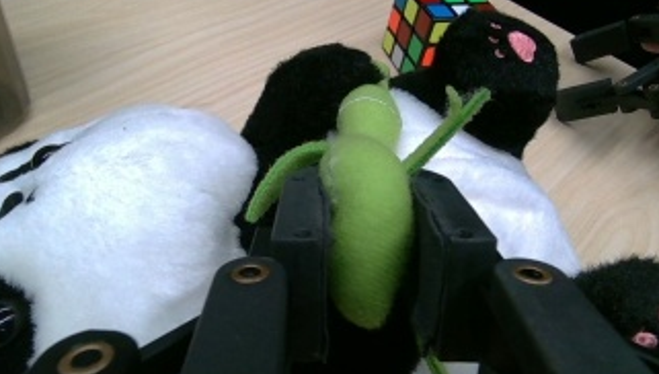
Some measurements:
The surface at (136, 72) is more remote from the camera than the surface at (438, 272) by 22.1 cm.
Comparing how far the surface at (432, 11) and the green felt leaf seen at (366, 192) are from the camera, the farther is the surface at (432, 11).
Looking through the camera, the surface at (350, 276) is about 8.8 cm away.
